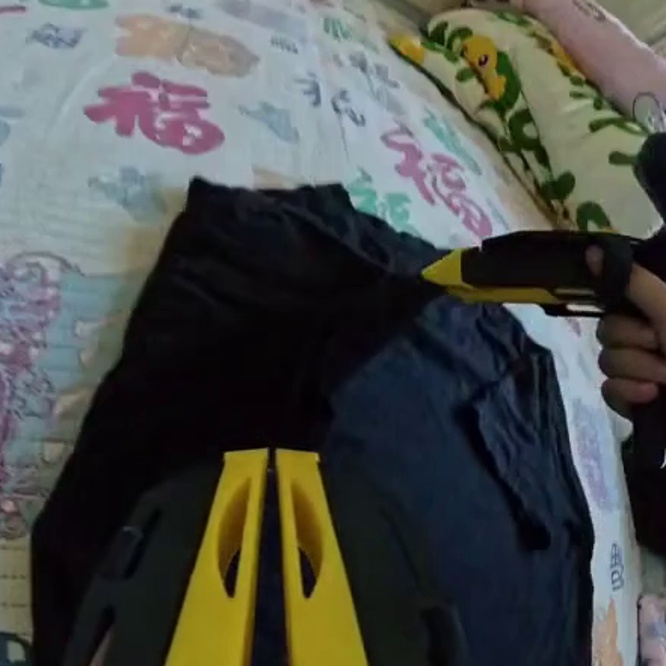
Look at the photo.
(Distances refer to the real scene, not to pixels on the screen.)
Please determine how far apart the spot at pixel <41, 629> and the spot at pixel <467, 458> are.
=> Roughly 33.4 centimetres in a straight line.
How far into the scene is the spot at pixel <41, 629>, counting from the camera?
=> It's about 12.7 centimetres away.
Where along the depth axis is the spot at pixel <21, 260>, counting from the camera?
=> I'd say 22.1 centimetres.
